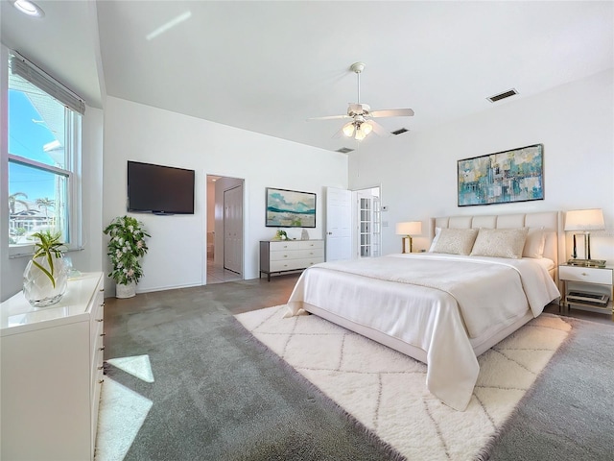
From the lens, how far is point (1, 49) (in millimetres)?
1841

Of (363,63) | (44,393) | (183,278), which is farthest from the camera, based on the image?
(183,278)

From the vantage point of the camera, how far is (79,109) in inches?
108

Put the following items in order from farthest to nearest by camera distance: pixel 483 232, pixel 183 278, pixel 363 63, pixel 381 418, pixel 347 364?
pixel 183 278 → pixel 483 232 → pixel 363 63 → pixel 347 364 → pixel 381 418

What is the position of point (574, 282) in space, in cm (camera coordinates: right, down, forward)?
(341, 67, 331)

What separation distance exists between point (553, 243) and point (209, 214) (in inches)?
321

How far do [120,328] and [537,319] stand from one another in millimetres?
4393

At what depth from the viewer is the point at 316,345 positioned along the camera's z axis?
2227 mm

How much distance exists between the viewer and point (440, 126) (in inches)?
186

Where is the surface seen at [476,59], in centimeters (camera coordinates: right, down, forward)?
(188, -190, 288)

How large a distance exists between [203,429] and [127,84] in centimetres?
413

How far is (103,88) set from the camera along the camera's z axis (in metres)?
3.13

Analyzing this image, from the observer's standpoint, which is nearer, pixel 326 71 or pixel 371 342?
pixel 371 342

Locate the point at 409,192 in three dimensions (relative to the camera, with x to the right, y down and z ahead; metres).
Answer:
(2.05, -0.76, 5.21)

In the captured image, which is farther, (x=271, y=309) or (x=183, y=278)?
(x=183, y=278)

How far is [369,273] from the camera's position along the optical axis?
2379 mm

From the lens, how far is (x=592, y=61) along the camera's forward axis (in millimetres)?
2979

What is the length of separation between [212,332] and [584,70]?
5218mm

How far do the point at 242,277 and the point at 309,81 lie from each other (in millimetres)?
3713

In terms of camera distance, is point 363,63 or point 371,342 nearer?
point 371,342

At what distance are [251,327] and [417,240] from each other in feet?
12.0

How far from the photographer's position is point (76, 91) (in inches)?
105

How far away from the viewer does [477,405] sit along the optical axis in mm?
1461
